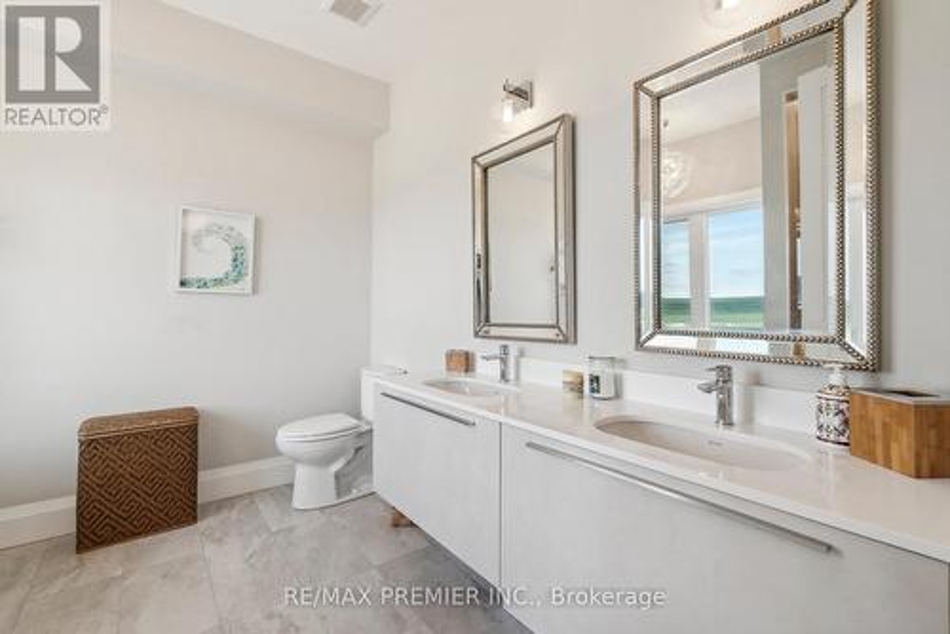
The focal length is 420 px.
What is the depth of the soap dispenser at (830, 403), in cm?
97.9
